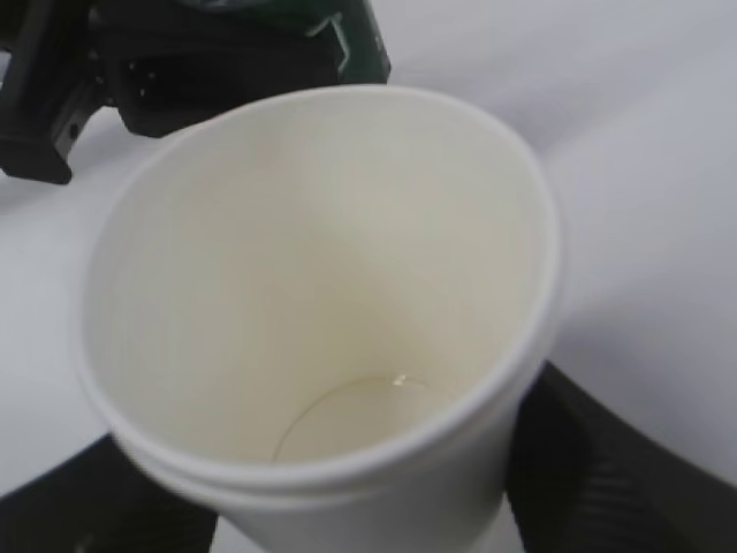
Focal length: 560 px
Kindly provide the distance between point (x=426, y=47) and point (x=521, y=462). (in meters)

0.314 meters

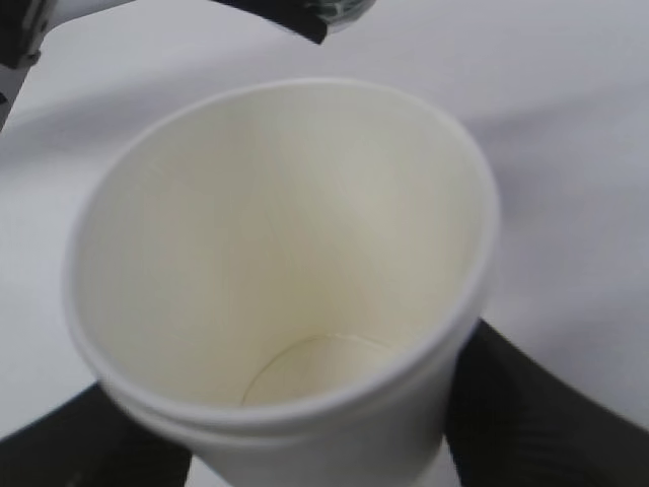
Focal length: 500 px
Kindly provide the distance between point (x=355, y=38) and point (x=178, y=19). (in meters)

0.227 meters

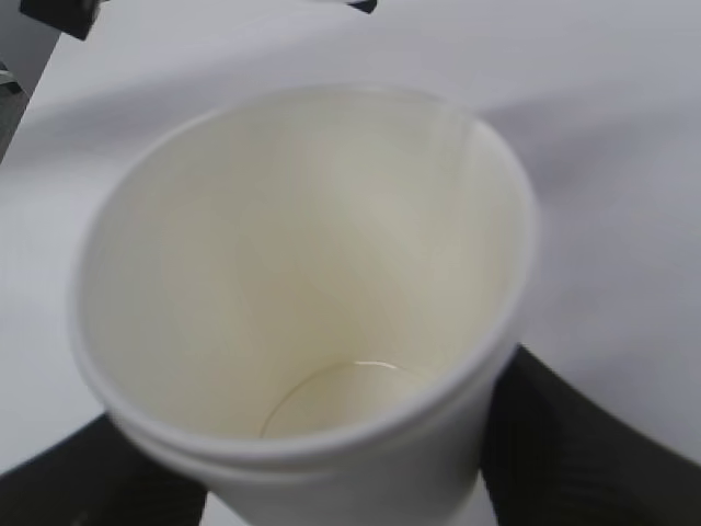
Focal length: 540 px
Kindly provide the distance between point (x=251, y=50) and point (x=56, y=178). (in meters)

0.182 meters

